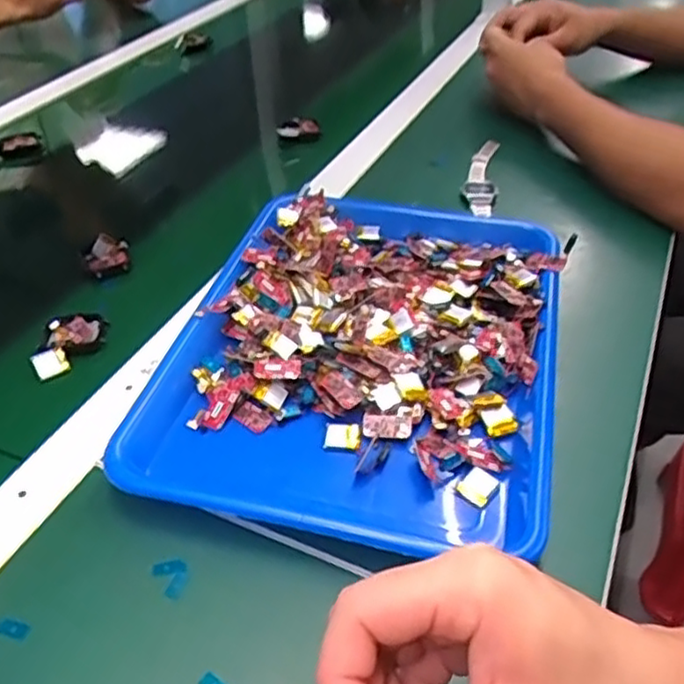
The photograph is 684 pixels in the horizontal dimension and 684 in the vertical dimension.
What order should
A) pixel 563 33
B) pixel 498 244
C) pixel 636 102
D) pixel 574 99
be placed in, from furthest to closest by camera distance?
pixel 636 102
pixel 563 33
pixel 574 99
pixel 498 244

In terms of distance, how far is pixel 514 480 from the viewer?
413 millimetres

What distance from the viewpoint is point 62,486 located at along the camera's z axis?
0.408 meters

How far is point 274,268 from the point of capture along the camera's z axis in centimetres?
52.5

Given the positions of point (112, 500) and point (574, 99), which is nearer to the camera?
point (112, 500)

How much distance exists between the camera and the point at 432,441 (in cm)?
42.9

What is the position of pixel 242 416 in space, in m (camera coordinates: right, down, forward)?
(-0.064, 0.048, 0.445)

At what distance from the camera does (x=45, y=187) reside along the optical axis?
1301mm

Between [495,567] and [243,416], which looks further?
[243,416]

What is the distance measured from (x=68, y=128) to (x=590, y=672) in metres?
1.328

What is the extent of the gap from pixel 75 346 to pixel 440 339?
261mm

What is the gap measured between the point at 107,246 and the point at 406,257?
255mm

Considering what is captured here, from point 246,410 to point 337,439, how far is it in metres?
0.064

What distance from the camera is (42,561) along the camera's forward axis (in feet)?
1.217

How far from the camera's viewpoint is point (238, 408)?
1.475 ft

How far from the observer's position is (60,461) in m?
0.425

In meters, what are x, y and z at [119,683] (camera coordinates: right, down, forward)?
(-0.107, 0.163, 0.332)

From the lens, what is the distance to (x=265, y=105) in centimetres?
136.2

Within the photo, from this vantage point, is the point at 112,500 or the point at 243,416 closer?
the point at 112,500

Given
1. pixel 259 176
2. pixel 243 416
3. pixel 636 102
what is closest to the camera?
pixel 243 416

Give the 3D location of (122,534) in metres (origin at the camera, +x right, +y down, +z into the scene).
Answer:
(-0.122, 0.107, 0.386)

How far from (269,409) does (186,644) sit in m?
0.150

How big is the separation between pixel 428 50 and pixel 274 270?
178.5 centimetres
